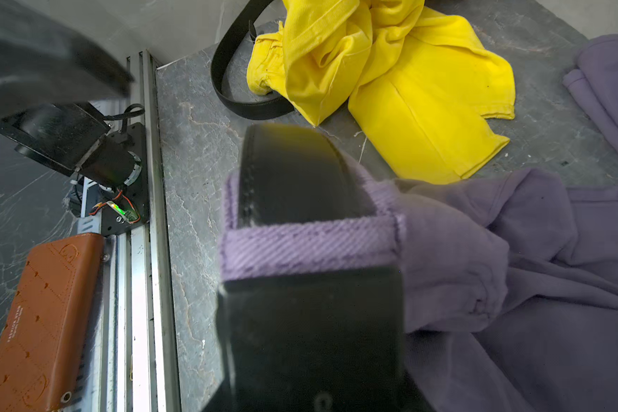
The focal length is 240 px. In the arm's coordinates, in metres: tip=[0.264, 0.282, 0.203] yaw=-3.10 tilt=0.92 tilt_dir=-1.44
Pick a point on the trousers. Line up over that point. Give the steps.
Trousers: pixel (543, 287)
Going straight down, the gripper lands at: (340, 333)
Offset right in the picture ≈ 0.197 m
Offset up in the picture ≈ 0.040 m
Picture right, in the arm's axes = (cos(yaw), sin(yaw)) = (cos(-3.10), sin(-3.10)) = (-0.999, -0.042)
Picture up, in the arm's axes = (-sin(yaw), cos(yaw)) = (0.042, -0.999)
Move = offset right × picture right + offset up × picture up = 0.197 × (-0.999, -0.042) + 0.040 × (0.042, -0.999) = (-0.195, -0.048) m
Goal = tip + move = (0.264, 0.282) + (-0.195, -0.048) = (0.069, 0.234) m
Length of the move = √((-0.195)² + (-0.048)²) = 0.201 m
Lined up before moving (within 0.02 m)? 0.201 ≥ 0.02, so no
